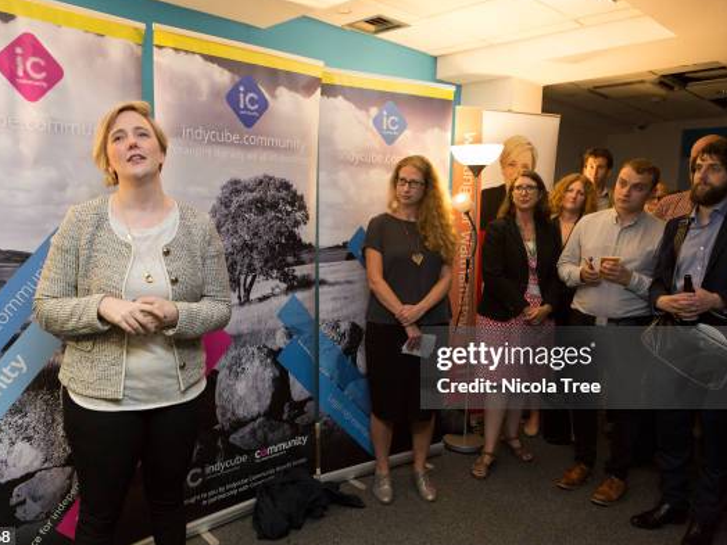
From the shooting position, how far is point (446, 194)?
9.35 ft

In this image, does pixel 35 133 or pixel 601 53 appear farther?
pixel 601 53

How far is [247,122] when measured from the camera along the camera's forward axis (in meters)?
2.41

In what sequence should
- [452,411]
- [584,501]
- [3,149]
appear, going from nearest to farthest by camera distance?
[3,149], [584,501], [452,411]

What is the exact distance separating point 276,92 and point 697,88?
547cm

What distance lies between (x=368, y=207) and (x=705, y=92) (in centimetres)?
529

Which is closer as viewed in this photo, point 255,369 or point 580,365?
point 255,369

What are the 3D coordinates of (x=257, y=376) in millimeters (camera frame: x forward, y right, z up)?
(2588, -504, -493)

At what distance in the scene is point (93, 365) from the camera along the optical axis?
1.52m

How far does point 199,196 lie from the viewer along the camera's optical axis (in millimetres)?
2280

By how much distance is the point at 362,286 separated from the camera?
300 cm

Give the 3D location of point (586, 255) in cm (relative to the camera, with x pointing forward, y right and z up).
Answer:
(293, 117, 9)

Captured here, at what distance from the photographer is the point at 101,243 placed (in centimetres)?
155

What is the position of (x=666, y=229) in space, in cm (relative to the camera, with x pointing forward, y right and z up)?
(255, 138, 20)

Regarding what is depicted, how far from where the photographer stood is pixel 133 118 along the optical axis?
1.61 meters

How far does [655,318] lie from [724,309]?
346 mm

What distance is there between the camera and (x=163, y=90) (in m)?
2.14

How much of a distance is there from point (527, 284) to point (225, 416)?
175cm

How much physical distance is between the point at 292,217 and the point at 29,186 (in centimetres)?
113

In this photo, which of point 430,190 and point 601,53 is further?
point 601,53

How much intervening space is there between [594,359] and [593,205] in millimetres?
1014

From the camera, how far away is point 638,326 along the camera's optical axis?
2.74 m

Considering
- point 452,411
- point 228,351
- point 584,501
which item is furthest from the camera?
point 452,411
